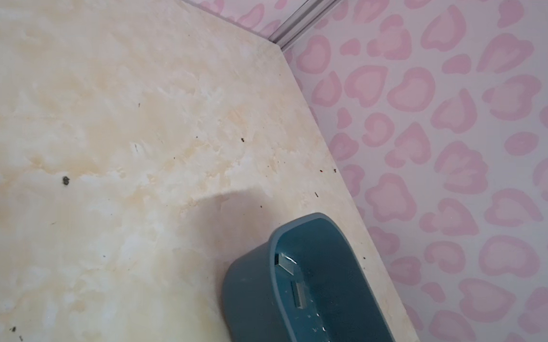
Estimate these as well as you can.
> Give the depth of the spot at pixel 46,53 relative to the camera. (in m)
0.227m
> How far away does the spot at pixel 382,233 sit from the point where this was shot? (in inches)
27.5in
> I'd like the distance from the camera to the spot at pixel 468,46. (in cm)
62.9cm
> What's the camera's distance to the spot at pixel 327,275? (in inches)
14.3in
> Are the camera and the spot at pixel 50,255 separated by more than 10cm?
yes
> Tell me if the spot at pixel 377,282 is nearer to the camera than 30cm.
no
